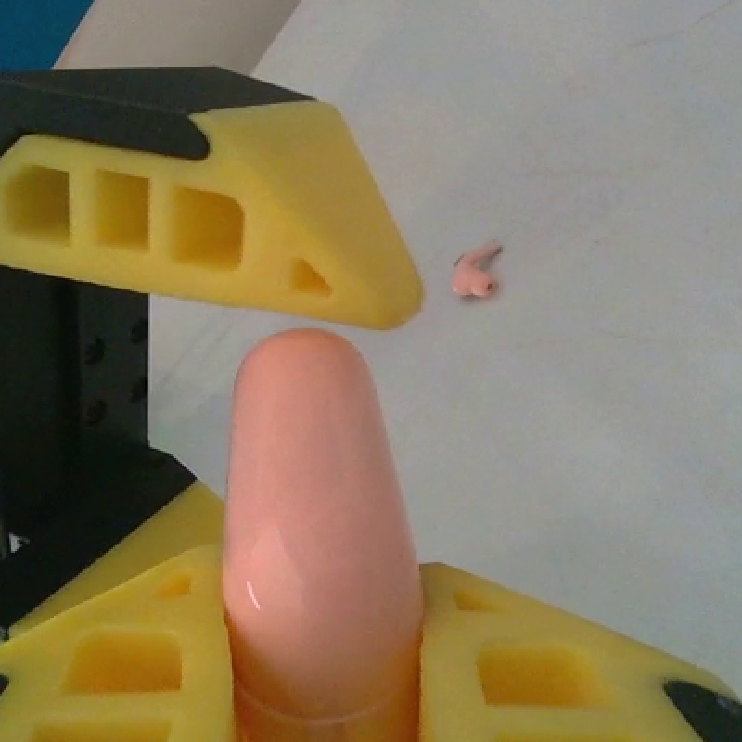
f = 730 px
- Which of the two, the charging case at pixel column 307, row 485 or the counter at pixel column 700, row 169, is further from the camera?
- The counter
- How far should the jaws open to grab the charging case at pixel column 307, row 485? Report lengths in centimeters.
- 1.9 centimeters
